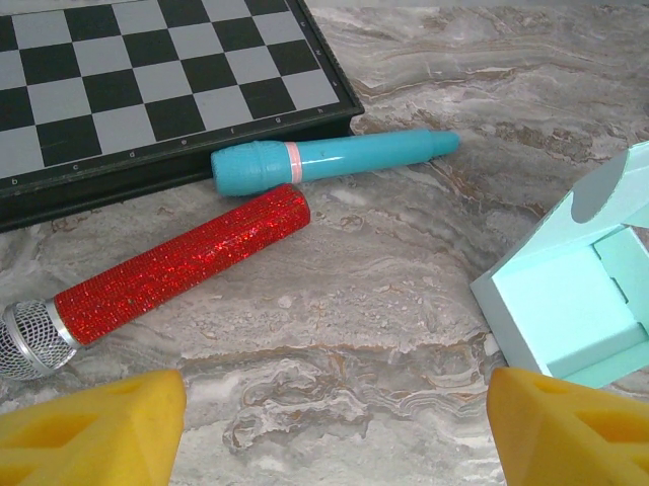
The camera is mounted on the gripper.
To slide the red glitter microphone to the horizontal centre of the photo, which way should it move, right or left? right
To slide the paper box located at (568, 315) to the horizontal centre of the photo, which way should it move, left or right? left
